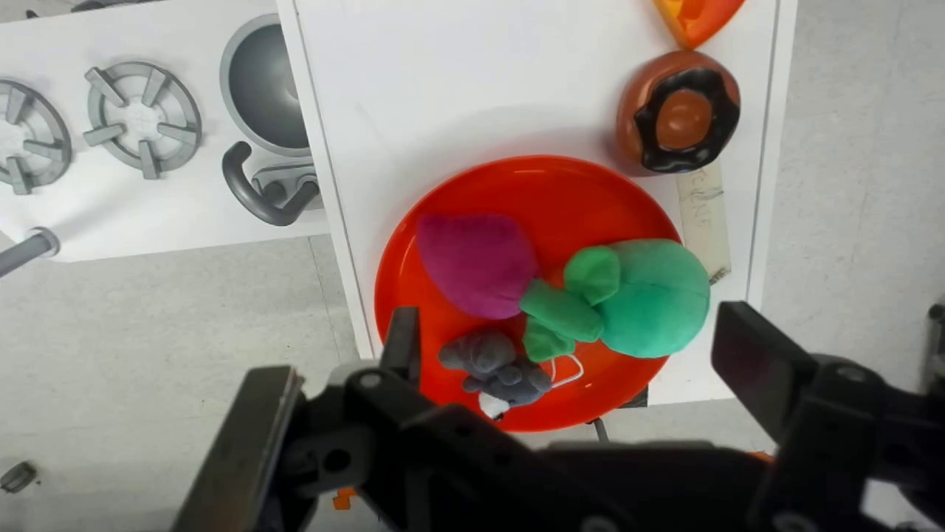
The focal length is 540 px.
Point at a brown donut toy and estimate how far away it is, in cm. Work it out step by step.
Position in the image: (681, 102)
Opposite edges: (618, 112), (739, 112)
Apparent span = 739 - 618 = 121 px
Physical span ~ 5.9 cm
Distance from the camera = focal length * physical span / apparent span = 540 * 5.9 / 121 = 26.3 cm
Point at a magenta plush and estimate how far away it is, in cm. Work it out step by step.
Position in the image: (477, 253)
Opposite edges: (424, 266), (537, 266)
Apparent span = 537 - 424 = 113 px
Physical span ~ 6.2 cm
Distance from the camera = focal length * physical span / apparent span = 540 * 6.2 / 113 = 29.6 cm
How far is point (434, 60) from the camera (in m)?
0.285
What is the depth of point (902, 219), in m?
1.232
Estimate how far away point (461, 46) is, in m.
0.283
